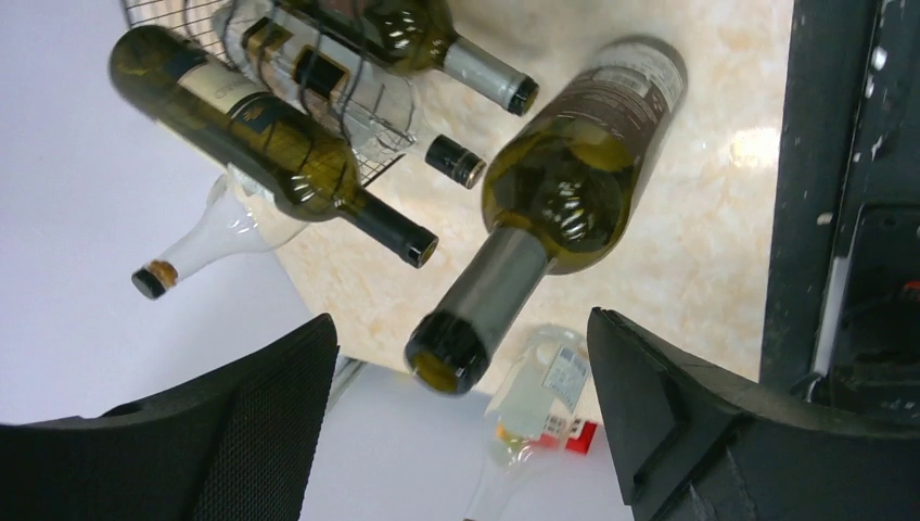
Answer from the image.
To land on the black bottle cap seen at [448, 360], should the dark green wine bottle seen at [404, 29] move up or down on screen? down
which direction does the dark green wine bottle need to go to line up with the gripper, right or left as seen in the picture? right
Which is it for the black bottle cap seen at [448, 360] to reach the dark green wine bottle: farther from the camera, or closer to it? farther
